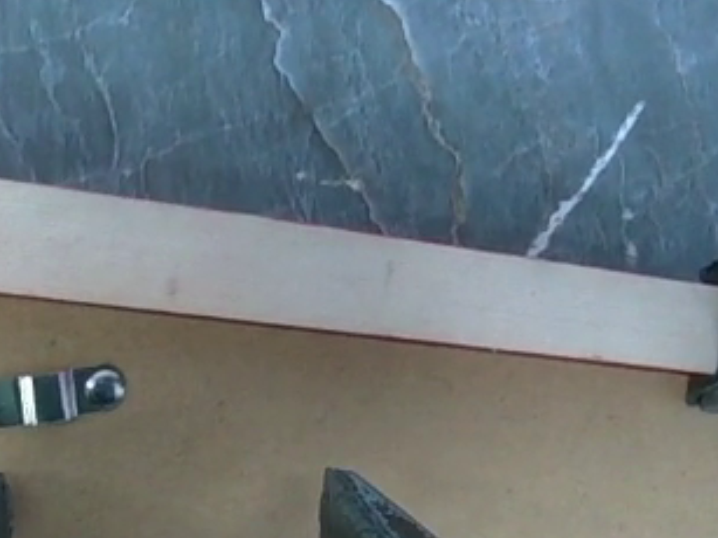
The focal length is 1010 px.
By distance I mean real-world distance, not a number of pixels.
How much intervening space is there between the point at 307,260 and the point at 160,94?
0.038 meters

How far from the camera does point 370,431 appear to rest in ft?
0.567

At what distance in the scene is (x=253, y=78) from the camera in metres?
0.175

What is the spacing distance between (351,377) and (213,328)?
26mm

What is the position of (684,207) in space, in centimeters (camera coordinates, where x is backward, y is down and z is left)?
(-21.5, -1.1, -6.2)

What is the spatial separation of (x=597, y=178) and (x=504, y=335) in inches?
1.86

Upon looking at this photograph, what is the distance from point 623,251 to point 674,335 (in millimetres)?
25

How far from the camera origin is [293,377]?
16.7 centimetres

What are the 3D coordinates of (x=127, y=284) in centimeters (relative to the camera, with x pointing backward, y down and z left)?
(-14.5, 0.2, 3.4)

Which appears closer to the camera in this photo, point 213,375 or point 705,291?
point 213,375

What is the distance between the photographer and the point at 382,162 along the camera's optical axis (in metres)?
0.185

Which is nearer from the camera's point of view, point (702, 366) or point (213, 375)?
point (213, 375)

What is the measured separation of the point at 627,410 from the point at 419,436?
4.3cm

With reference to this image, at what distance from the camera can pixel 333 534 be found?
0.133 meters

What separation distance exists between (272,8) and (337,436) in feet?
0.240

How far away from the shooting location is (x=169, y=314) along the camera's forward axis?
15.0 cm

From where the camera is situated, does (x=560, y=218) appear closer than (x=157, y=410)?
No

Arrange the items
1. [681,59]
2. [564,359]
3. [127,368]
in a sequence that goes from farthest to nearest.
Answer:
1. [681,59]
2. [564,359]
3. [127,368]

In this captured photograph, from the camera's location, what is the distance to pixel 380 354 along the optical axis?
0.570ft

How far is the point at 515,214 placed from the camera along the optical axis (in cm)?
19.7

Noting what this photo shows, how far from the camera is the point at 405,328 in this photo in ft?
0.541

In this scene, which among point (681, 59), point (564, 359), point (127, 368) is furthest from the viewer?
point (681, 59)

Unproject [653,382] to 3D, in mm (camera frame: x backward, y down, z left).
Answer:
(-199, 22, -53)
